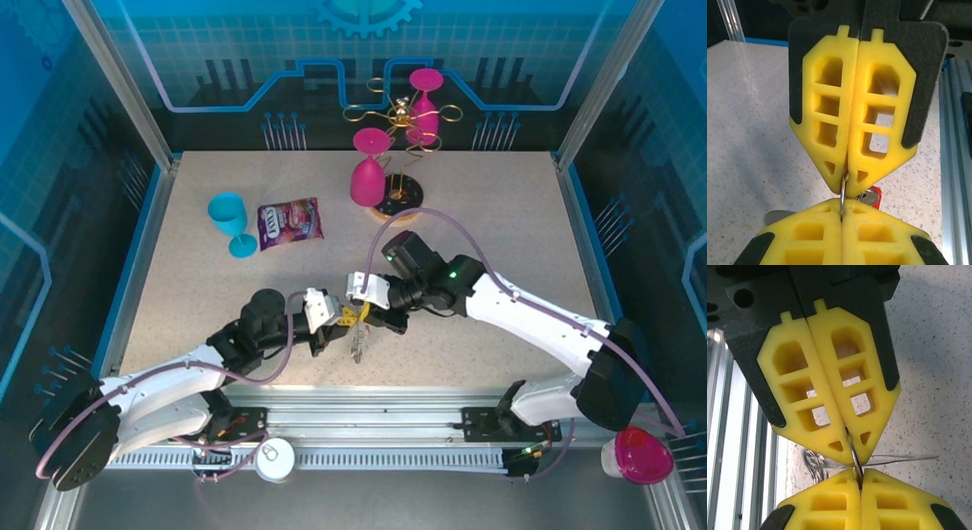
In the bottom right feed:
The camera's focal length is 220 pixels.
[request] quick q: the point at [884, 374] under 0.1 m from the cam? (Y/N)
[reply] Y
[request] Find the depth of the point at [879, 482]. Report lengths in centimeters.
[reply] 7.6 cm
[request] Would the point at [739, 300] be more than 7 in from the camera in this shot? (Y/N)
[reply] N
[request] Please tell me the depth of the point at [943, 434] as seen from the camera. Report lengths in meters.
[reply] 0.247 m
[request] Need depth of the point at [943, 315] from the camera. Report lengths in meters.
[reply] 0.289 m
